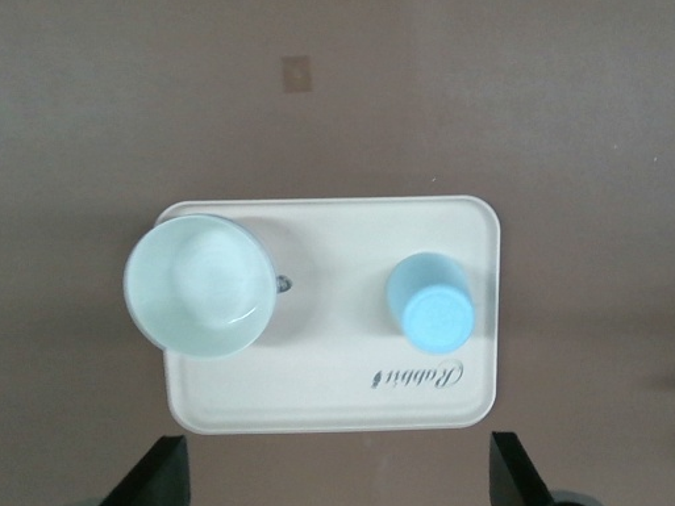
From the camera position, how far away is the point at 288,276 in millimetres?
468

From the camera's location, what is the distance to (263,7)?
0.426 metres

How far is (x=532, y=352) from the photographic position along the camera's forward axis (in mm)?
473

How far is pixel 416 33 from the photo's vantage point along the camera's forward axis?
423 mm

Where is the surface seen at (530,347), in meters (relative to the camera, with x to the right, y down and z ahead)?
(0.184, 0.090, 0.472)

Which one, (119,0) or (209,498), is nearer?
(119,0)

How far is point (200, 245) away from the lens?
445 mm

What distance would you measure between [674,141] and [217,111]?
1.320ft

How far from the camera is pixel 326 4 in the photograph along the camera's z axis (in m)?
0.423

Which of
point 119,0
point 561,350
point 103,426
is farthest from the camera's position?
point 103,426

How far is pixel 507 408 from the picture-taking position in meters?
0.484

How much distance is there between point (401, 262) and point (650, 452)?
0.320m

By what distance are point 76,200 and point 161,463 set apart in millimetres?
390

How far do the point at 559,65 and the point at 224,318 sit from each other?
366mm

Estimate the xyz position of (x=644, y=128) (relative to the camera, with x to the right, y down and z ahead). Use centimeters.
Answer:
(27.1, -11.1, 42.9)

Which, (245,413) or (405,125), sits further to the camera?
(245,413)

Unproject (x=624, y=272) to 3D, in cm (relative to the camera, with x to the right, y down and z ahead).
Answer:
(26.7, 1.8, 45.4)

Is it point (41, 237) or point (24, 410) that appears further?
point (24, 410)

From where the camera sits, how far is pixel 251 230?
46.1 cm

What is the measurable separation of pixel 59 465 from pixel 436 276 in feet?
1.350

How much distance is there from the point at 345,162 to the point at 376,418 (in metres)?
0.245

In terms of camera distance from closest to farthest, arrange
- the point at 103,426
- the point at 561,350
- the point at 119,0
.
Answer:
the point at 119,0 → the point at 561,350 → the point at 103,426

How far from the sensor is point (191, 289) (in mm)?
455
